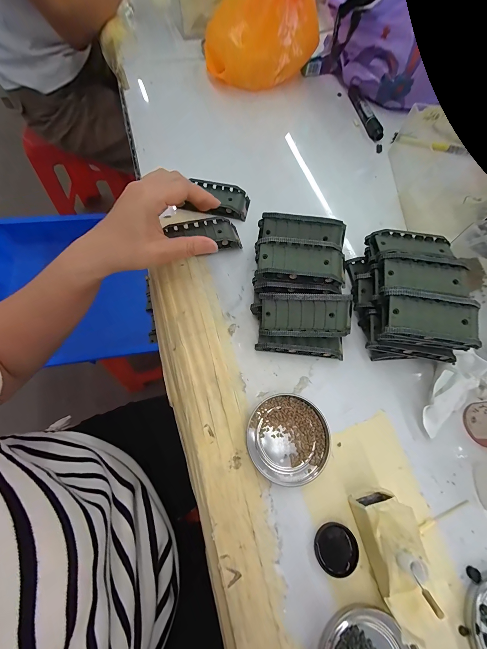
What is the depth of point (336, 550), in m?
0.22
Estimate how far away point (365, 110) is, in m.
0.46
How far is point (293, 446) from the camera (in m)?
0.25
